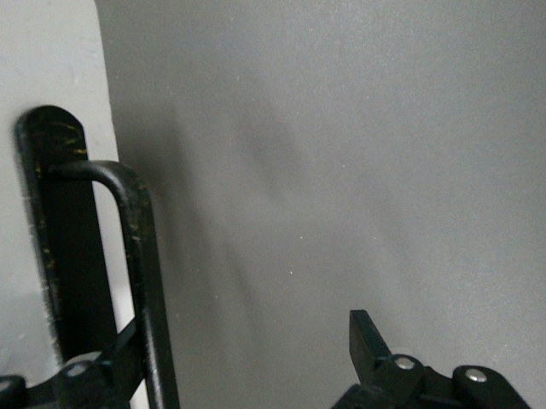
**Question:** what is distance of the spot at [148, 266] to the camera
**Answer:** Approximately 0.115 m.

**Question:** what is distance of the spot at [459, 192] to the camera
**Answer:** Approximately 0.240 m.

**Question:** what is distance of the spot at [184, 183] to the camera
**Answer:** Approximately 0.280 m.

**Question:** what is distance of the spot at [241, 156] to the camera
**Answer:** Approximately 0.266 m.

**Question:** what is distance of the spot at [380, 285] to the camera
**Answer:** Approximately 0.264 m.

**Question:** what is distance of the spot at [105, 13] to the camera
**Answer:** Approximately 0.264 m.

**Question:** If you stretched a string from the spot at [148, 266] straight to the spot at [241, 156], how long would it be?
**Answer:** Approximately 0.165 m.

